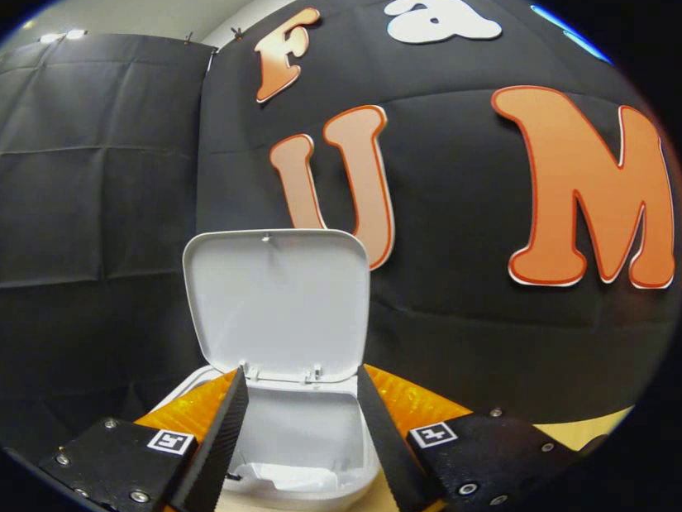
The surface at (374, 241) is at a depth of 43 cm.
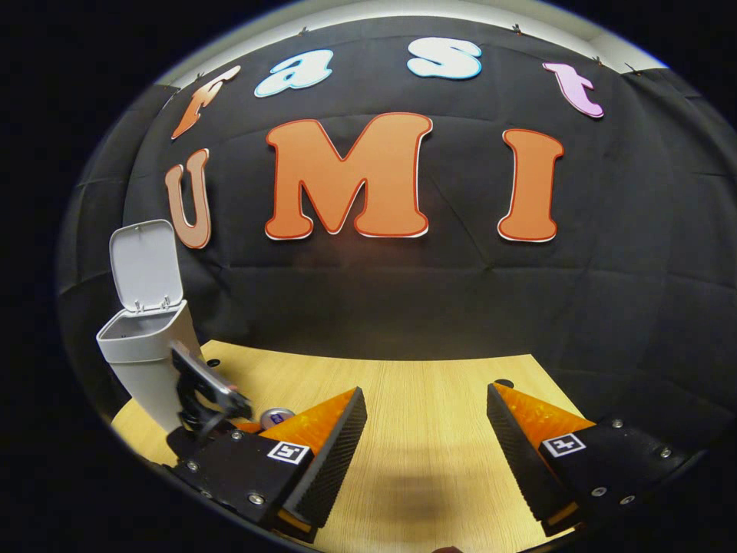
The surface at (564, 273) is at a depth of 45 cm.
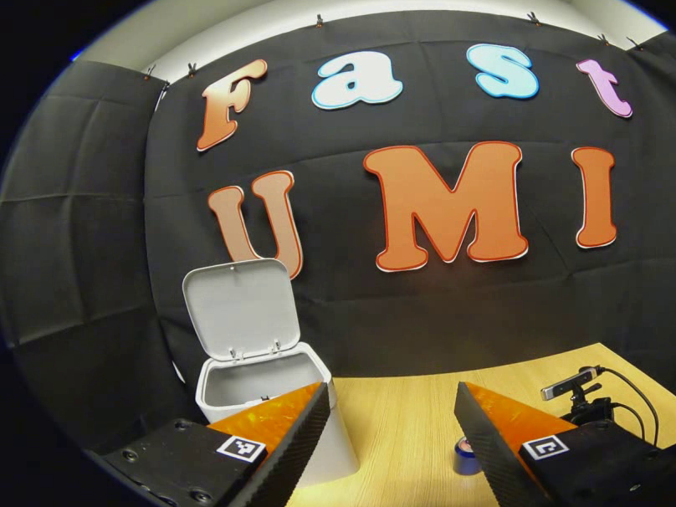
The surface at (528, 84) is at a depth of 45 cm.
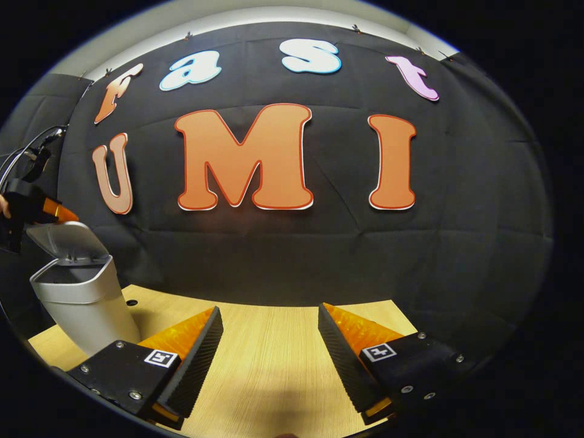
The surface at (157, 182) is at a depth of 44 cm.
